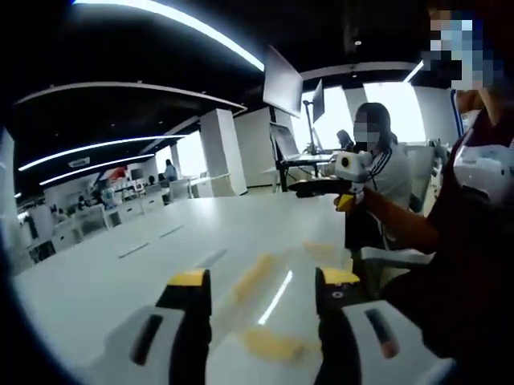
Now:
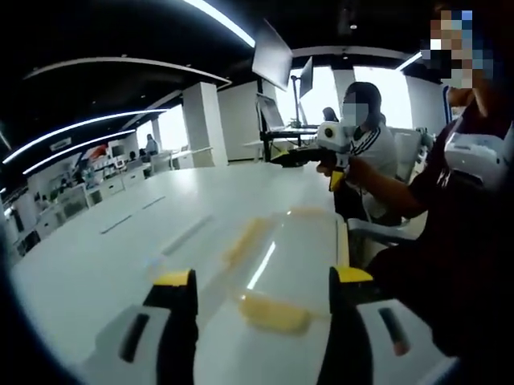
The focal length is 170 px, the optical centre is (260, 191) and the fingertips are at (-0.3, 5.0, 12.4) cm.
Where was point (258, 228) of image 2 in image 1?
[270, 265]
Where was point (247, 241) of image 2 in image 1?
[259, 277]
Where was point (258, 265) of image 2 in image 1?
[267, 301]
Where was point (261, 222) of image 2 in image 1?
[274, 258]
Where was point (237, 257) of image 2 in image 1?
[245, 292]
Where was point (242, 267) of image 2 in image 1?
[251, 303]
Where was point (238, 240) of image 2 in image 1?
[250, 274]
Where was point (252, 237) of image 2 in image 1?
[264, 273]
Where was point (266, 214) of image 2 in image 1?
[279, 250]
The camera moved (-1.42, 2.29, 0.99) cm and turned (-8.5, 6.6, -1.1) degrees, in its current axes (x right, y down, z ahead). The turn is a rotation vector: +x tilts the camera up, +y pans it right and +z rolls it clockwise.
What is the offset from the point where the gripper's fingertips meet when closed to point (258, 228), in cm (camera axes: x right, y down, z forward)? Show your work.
Match in image 1: (270, 265)
Lens distortion: small
Without the rotation = (270, 265) rotated by (8.5, -6.6, 1.1) degrees = (249, 237)
Parallax in x = 249 - 258 = -9 px, too small to triangulate
Depth: about 28.3 cm
Right of the camera: about -0.4 cm
Down from the camera: about 6.3 cm
From the fingertips = (right, down, depth) - fingertips = (-0.4, 6.3, 28.3) - (-0.3, 5.0, 12.4) = (-0.1, 1.3, 15.9) cm
Between the fingers? no
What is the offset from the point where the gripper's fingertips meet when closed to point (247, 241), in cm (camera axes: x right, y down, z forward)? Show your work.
Match in image 1: (259, 277)
Lens distortion: small
Without the rotation = (259, 277) rotated by (8.5, -6.6, 1.1) degrees = (239, 248)
Parallax in x = 239 - 247 = -8 px, too small to triangulate
Depth: about 25.4 cm
Right of the camera = (x - centre x) * depth / focal length = (247 - 260) * 25.4 / 170 = -1.9 cm
Down from the camera = (y - centre y) * depth / focal length = (241 - 191) * 25.4 / 170 = 7.5 cm
From the fingertips = (right, down, depth) - fingertips = (-1.9, 7.5, 25.4) - (-0.3, 5.0, 12.4) = (-1.6, 2.5, 13.0) cm
Between the fingers? no
